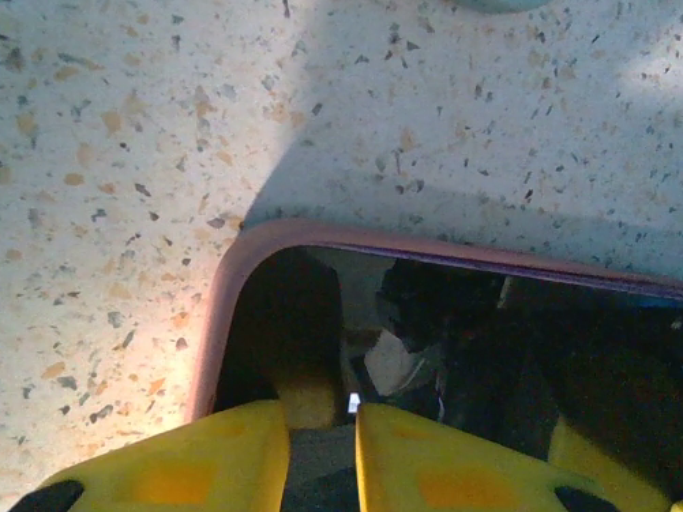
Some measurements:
> Say whether the point at (x=134, y=162) sits closer to the lens than the point at (x=605, y=357) does. Reply YES or NO.
YES
> i need the depth for the pink case at (x=214, y=319)
[cm] Roughly is fine. Digits only.
9
> For the log: distance between the point at (x=322, y=328) and the point at (x=415, y=285)? [cm] Roughly is fine. Digits only.
2
> The point at (x=462, y=215) is how far from the camera? [cm] Roughly is fine. Digits only.
12
> How far is the point at (x=462, y=215) to the pink case at (x=214, y=319)? [cm] Roughly is fine. Digits only.
6
> How much distance lies between the point at (x=134, y=162) and the point at (x=600, y=121), point to point? [cm] Roughly is fine. Digits only.
11
> how far away is the point at (x=530, y=18) from the camera in this shot
[cm] Roughly is fine. Digits only.
11
> What depth does the camera see the point at (x=322, y=328) at? [cm] Roughly is fine. Digits only.
9
